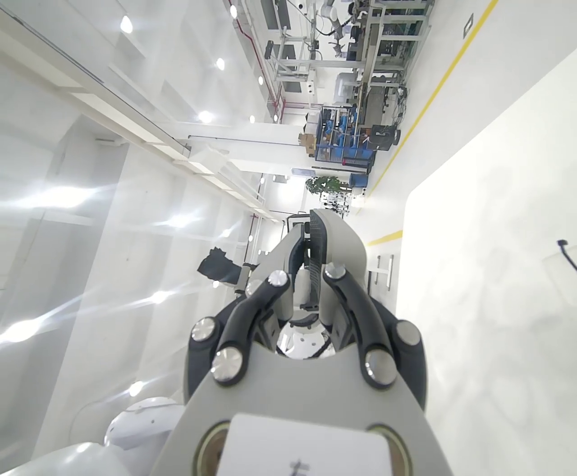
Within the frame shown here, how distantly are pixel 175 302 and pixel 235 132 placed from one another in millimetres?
5016

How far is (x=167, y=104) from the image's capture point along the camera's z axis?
4.86 meters

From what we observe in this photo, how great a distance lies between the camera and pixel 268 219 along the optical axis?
8824mm

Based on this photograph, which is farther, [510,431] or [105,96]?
[105,96]

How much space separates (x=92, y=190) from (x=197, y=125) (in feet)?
9.29

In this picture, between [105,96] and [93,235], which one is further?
[93,235]

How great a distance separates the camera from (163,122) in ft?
15.78

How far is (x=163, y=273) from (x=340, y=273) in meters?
6.50

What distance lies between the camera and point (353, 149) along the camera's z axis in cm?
504.5

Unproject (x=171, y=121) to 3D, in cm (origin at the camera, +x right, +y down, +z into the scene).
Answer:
(-333.7, -251.7, 495.7)

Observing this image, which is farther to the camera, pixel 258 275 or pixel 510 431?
pixel 510 431

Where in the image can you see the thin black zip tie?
(566, 253)

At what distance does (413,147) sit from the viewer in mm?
2635

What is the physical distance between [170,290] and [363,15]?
7.23 m

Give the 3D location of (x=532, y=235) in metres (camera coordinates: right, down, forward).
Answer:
(0.263, 0.015, 0.233)

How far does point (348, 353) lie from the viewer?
0.06m

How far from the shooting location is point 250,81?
666.9 centimetres

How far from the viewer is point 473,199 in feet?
1.13
